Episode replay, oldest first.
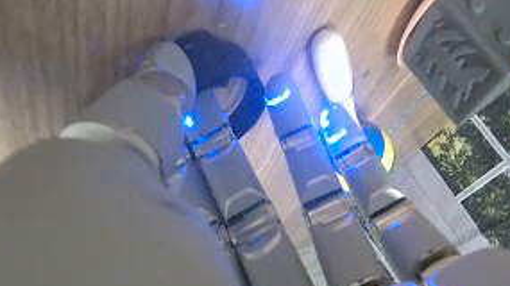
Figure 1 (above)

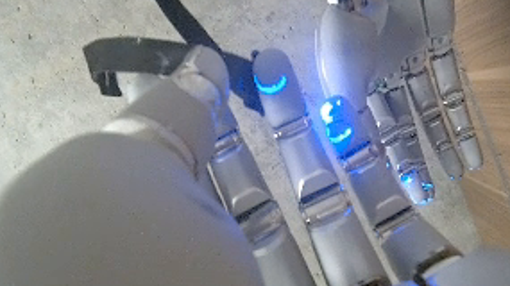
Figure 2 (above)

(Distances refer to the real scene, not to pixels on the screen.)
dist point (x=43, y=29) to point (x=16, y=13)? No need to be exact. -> ~5 cm.
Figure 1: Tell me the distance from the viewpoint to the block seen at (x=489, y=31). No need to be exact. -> ~20 cm.
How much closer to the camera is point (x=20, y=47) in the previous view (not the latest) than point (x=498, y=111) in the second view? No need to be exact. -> 35 cm.
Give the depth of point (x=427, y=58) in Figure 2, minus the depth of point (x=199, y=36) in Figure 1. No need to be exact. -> 17 cm.
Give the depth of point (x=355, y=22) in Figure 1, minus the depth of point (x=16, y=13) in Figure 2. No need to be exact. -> -61 cm.
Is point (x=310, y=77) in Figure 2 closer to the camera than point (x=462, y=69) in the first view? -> No.
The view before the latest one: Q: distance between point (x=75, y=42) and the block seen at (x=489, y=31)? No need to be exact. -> ~18 cm.
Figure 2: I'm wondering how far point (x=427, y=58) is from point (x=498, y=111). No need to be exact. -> ~22 cm.
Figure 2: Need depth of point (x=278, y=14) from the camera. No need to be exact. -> ~78 cm.
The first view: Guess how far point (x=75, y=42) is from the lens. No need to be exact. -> ~12 cm.
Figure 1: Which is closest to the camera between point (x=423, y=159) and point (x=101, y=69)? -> Point (x=101, y=69).
